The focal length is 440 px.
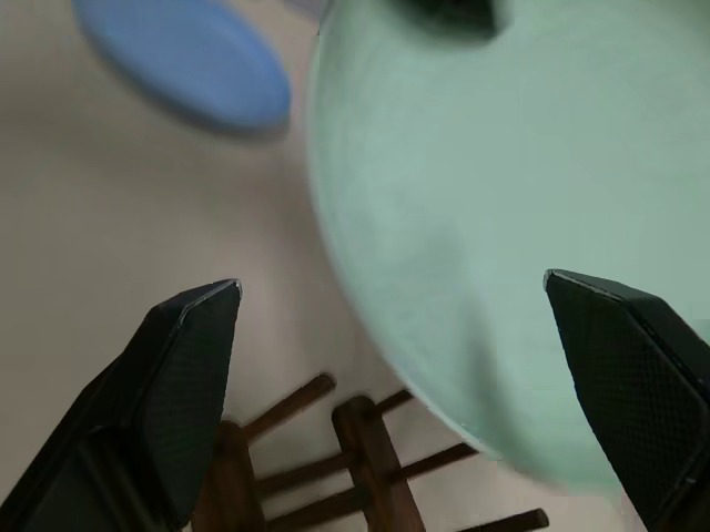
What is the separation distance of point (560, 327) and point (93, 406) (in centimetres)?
9.1

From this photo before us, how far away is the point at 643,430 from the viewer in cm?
6.9

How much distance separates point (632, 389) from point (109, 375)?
0.270ft

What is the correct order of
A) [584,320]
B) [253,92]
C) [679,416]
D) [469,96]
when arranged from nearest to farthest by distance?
[679,416] → [584,320] → [469,96] → [253,92]

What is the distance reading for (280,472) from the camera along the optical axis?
219 millimetres

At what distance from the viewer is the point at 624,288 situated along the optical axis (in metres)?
0.081

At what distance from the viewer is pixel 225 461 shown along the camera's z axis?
198 millimetres

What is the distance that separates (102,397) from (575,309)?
0.088 meters

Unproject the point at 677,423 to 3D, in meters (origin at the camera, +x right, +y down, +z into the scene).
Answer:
(0.047, 0.023, 0.062)

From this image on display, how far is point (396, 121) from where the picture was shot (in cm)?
13.8

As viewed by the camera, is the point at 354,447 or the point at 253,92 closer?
the point at 354,447

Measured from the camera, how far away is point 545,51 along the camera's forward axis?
163mm

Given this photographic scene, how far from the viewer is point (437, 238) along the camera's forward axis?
0.132 meters

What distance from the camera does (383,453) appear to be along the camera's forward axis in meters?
0.252

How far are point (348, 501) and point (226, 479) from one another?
0.257ft

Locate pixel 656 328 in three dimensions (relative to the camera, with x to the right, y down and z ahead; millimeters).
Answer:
(48, 10, 69)

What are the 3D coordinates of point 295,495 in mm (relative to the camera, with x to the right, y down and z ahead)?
(-27, 118, 222)

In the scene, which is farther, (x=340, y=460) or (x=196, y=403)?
(x=340, y=460)

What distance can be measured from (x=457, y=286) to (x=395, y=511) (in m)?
0.169

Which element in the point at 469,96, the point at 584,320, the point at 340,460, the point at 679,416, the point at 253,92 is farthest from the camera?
the point at 253,92

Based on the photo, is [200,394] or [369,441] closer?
[200,394]

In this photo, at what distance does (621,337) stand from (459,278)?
0.186ft

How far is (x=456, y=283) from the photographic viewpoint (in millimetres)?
128
